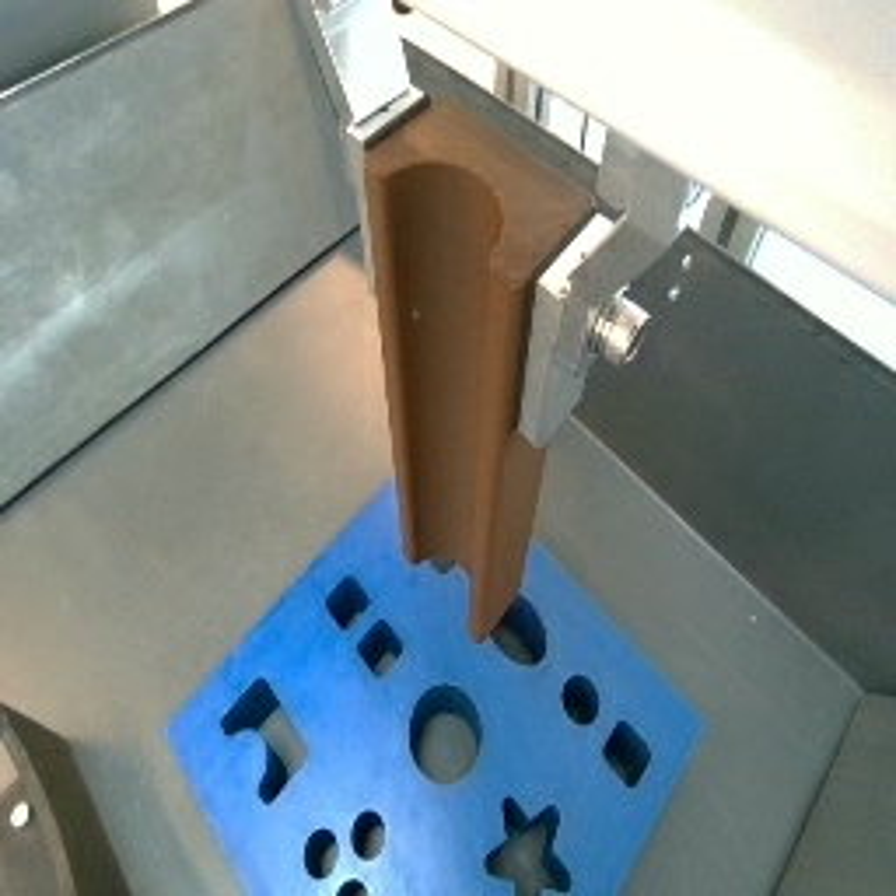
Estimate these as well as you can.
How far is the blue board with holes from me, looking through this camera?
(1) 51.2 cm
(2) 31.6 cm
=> 2
